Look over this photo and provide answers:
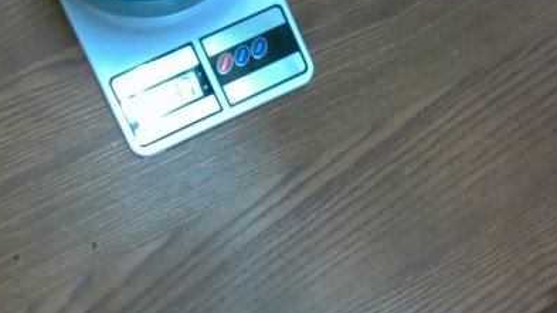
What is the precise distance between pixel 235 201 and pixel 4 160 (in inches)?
6.97

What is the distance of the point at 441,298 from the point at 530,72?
201 millimetres

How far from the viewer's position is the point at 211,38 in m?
0.34

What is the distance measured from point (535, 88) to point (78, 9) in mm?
370

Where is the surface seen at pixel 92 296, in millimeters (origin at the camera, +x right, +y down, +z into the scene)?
(-137, 104, 319)

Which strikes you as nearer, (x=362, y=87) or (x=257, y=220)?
(x=257, y=220)

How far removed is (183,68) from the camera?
0.34 metres

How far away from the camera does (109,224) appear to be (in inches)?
12.97

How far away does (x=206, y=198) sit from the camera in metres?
0.35

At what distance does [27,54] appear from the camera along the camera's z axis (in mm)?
335

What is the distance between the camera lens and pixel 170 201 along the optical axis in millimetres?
341

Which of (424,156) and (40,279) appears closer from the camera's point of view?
(40,279)

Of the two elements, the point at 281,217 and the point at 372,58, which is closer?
the point at 281,217

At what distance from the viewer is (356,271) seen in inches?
14.30

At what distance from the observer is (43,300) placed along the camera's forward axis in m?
0.31

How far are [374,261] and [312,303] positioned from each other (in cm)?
5.9

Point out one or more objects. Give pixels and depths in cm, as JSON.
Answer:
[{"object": "white scale", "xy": [199, 75], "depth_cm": 34.2}]

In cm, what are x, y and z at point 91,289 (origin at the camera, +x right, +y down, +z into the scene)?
(-13.9, 9.9, 32.0)
